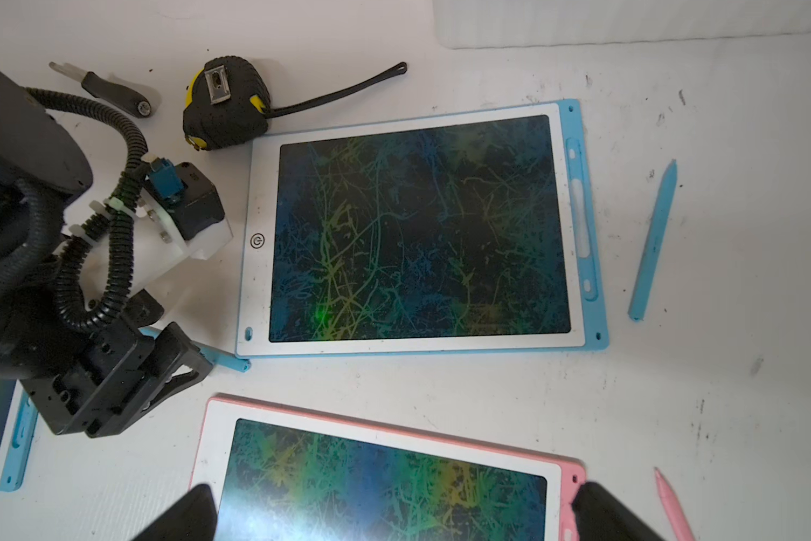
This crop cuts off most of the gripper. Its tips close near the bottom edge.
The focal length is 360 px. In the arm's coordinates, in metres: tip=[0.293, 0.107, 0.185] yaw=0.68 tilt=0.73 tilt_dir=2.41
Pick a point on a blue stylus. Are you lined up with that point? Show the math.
Blue stylus: pixel (660, 214)
Going straight down, the gripper lands at: (420, 443)
Gap right in the image ≈ 0.178 m
Gap up in the image ≈ 0.152 m
Image right, in the arm's axes = (cos(yaw), sin(yaw)) = (cos(0.68), sin(0.68)) = (0.778, 0.629)
Image up, in the arm's axes = (-sin(yaw), cos(yaw)) = (-0.629, 0.778)
Move = gap right × image right + gap up × image up = 0.178 × (0.778, 0.629) + 0.152 × (-0.629, 0.778) = (0.043, 0.230) m
New position = tip + move = (0.293, 0.107) + (0.043, 0.230) = (0.336, 0.337) m
Length of the move = √(0.043² + 0.230²) = 0.234 m
Lined up (within 0.02 m)? 0.234 ≥ 0.02, so no
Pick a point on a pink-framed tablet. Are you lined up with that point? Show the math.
Pink-framed tablet: pixel (377, 524)
Going straight down, the gripper lands at: (420, 443)
Gap right in the image ≈ -0.031 m
Gap up in the image ≈ -0.050 m
Image right, in the arm's axes = (cos(yaw), sin(yaw)) = (cos(0.68), sin(0.68)) = (0.778, 0.629)
Image up, in the arm's axes = (-sin(yaw), cos(yaw)) = (-0.629, 0.778)
Move = gap right × image right + gap up × image up = -0.031 × (0.778, 0.629) + (-0.050) × (-0.629, 0.778) = (0.007, -0.058) m
New position = tip + move = (0.293, 0.107) + (0.007, -0.058) = (0.300, 0.049) m
Length of the move = √(0.007² + (-0.058)²) = 0.058 m
Lined up (within 0.02 m)? 0.058 ≥ 0.02, so no
